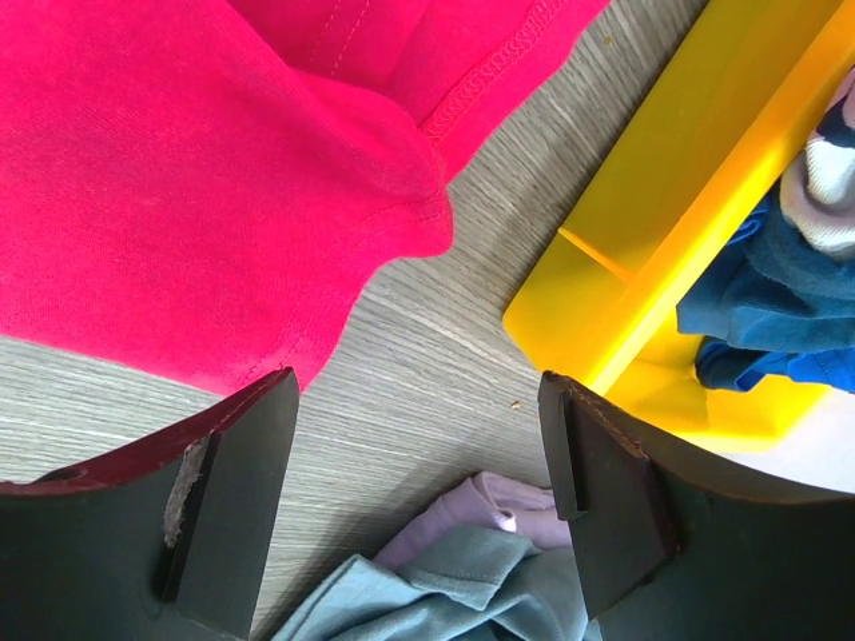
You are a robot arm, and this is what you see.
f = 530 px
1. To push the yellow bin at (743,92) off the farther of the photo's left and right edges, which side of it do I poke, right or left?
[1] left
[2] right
[2] right
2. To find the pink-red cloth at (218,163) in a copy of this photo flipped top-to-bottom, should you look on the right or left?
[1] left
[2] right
[1] left
